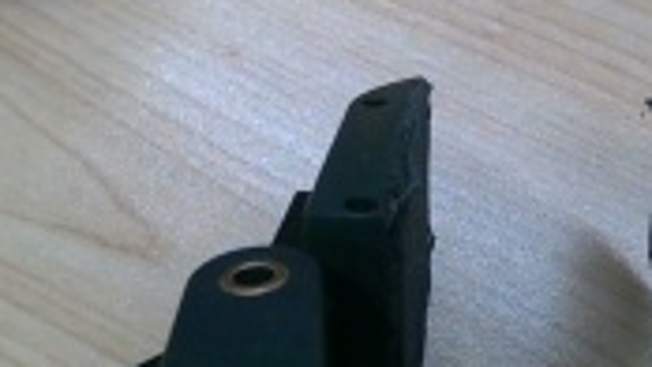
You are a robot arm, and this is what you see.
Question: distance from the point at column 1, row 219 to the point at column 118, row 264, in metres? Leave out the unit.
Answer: 0.017

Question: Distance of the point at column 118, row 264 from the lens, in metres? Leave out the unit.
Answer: 0.114

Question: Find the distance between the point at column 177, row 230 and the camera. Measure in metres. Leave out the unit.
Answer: 0.116

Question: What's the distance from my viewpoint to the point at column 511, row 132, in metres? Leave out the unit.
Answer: 0.121

